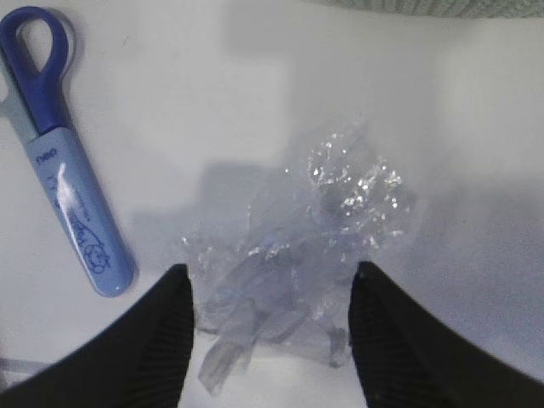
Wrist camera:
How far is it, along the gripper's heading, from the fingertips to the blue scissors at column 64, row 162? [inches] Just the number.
2.1
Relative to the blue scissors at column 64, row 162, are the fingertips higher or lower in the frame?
Lower.
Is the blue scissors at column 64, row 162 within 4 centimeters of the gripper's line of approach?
Nope.
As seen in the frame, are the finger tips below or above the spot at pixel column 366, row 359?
Above.
